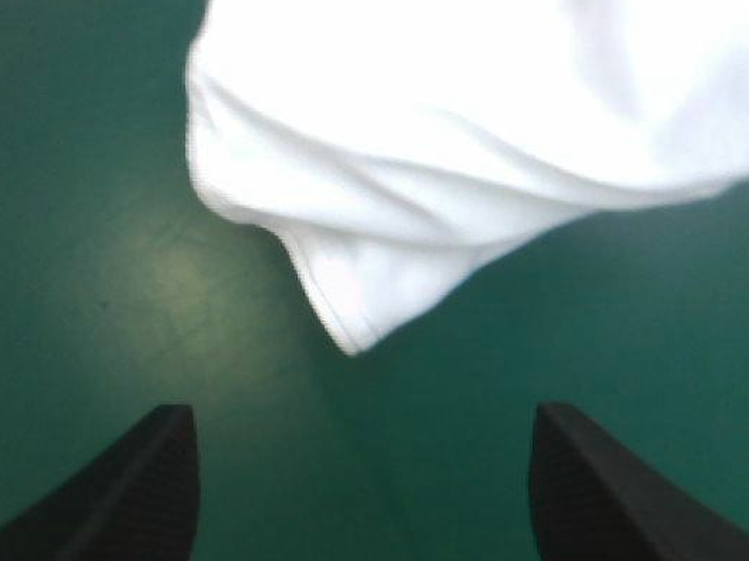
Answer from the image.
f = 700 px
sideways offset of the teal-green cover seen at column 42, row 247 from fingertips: Left: 8.6 centimetres
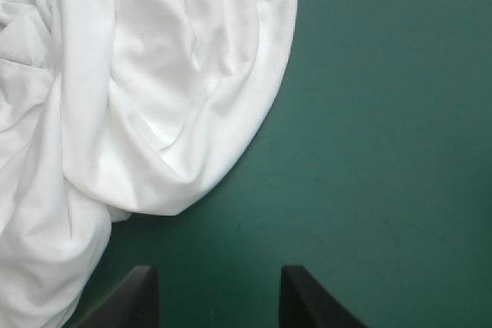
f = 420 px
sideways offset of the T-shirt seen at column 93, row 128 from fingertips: Left: 8.6 centimetres
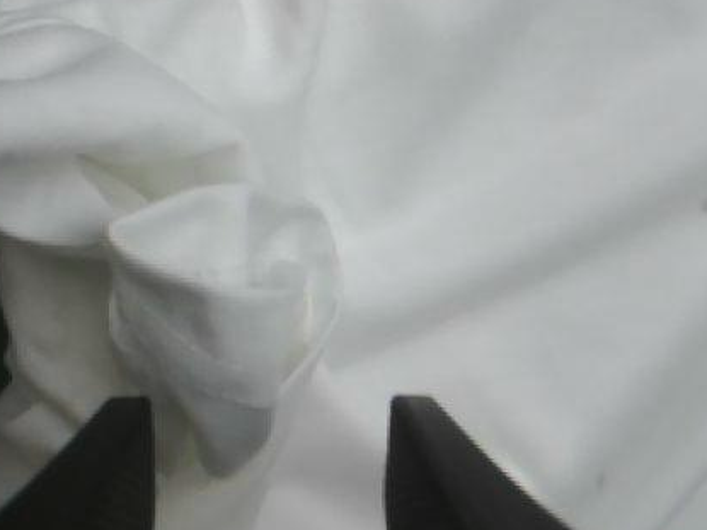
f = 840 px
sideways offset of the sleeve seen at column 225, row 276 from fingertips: Left: 0.8 centimetres
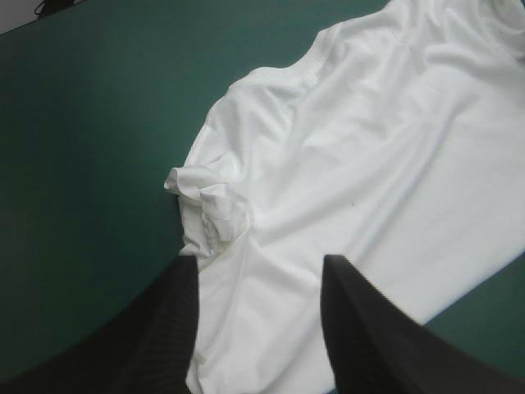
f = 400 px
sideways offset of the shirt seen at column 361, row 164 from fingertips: Right: 11.1 centimetres
